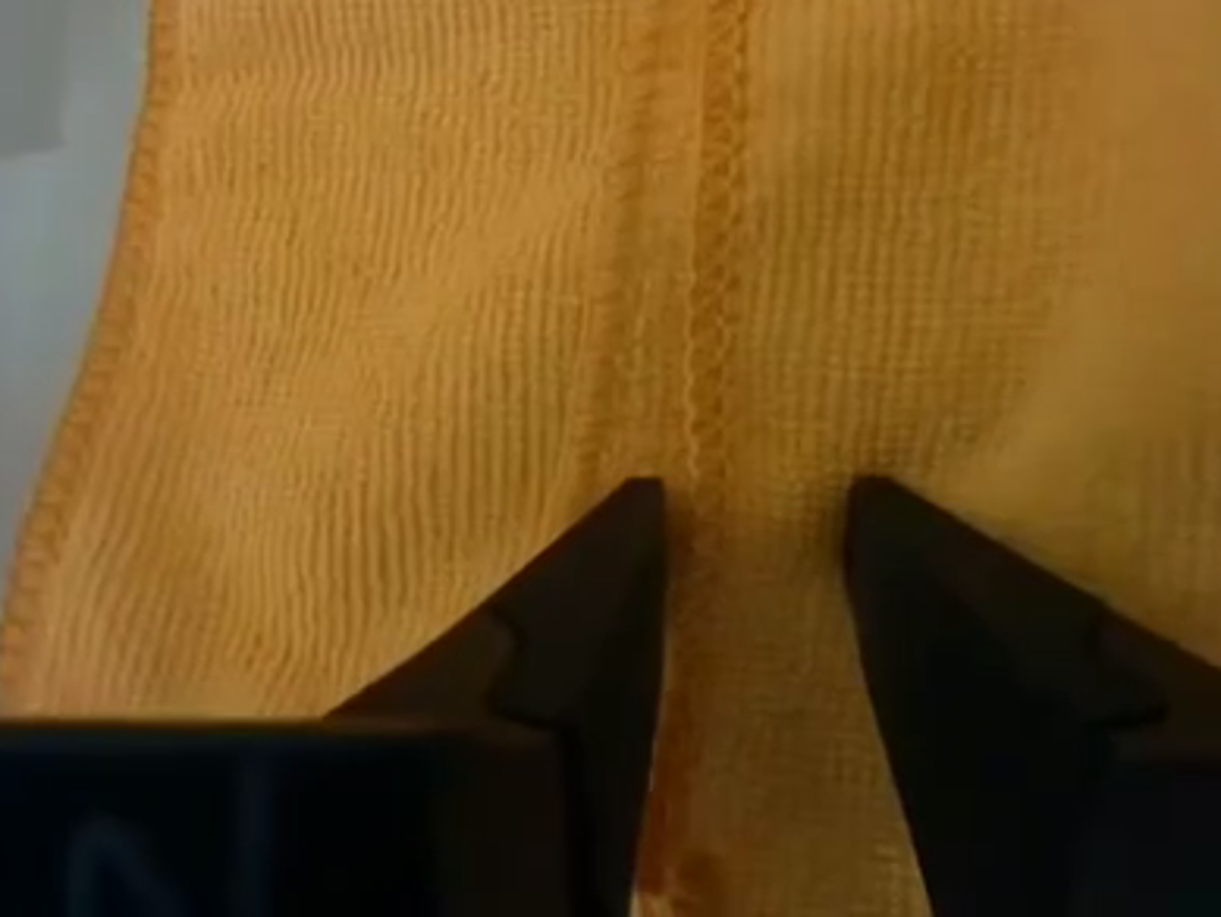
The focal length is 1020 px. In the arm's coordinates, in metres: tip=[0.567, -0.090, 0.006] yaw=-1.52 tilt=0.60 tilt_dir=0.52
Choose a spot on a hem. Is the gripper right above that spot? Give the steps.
Hem: at (710, 425)
Spot straight below the gripper: (776, 537)
Error right in the picture ≈ -0.006 m
Error up in the picture ≈ 0.012 m
Picture right, in the arm's axes = (cos(yaw), sin(yaw)) = (cos(-1.52), sin(-1.52)) = (0.051, -0.999)
Picture up, in the arm's axes = (-sin(yaw), cos(yaw)) = (0.999, 0.051)
Move = error right × picture right + error up × picture up = -0.006 × (0.051, -0.999) + 0.012 × (0.999, 0.051) = (0.012, 0.007) m
Goal = tip + move = (0.567, -0.090) + (0.012, 0.007) = (0.579, -0.083) m
Distance to move = √(0.012² + 0.007²) = 0.014 m
Lined up (within 0.02 m)? 0.014 < 0.02, so yes
